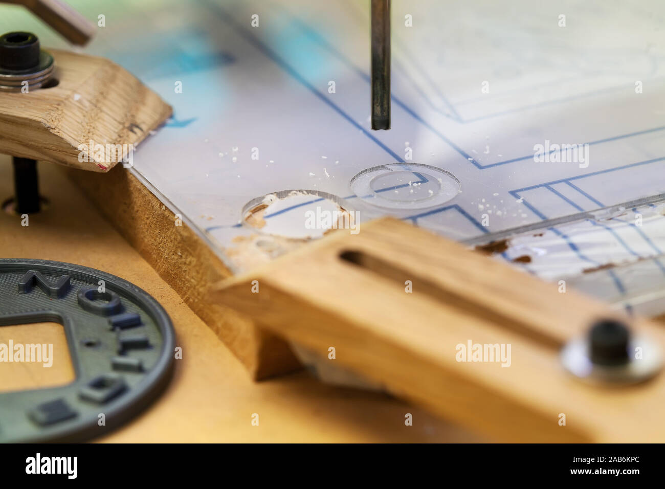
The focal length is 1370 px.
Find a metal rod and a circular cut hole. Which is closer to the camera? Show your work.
Metal rod: pixel (26, 185), depth ≈ 38.1 cm
Circular cut hole: pixel (296, 216), depth ≈ 33.9 cm
Compare the depths: 33.9 < 38.1
Answer: circular cut hole
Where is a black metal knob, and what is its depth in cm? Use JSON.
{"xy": [609, 342], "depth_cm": 26.9}
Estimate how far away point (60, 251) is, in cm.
36.7
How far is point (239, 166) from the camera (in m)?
0.366
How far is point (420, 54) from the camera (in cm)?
43.4
